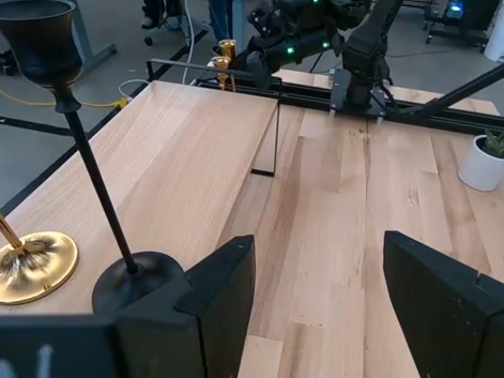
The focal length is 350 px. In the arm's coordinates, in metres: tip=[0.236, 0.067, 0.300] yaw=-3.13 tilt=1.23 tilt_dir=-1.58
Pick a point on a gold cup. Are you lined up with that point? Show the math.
Gold cup: pixel (29, 267)
Where the gripper would land, going straight down: below the picture
Offset right in the picture ~ -0.207 m
Offset up in the picture ~ 0.095 m
Picture right, in the arm's axes = (cos(yaw), sin(yaw)) = (cos(-3.13), sin(-3.13)) = (-1.000, -0.012)
Picture up, in the arm's axes = (-sin(yaw), cos(yaw)) = (0.012, -1.000)
Move = offset right * picture right + offset up * picture up = -0.207 * (-1.000, -0.012) + 0.095 * (0.012, -1.000) = (0.208, -0.093) m
New position = tip + move = (0.236, 0.067) + (0.208, -0.093) = (0.444, -0.026) m
Distance to move = sqrt(0.208**2 + (-0.093)**2) = 0.228 m
Lined up (within 0.02 m)? 0.228 >= 0.02, so no
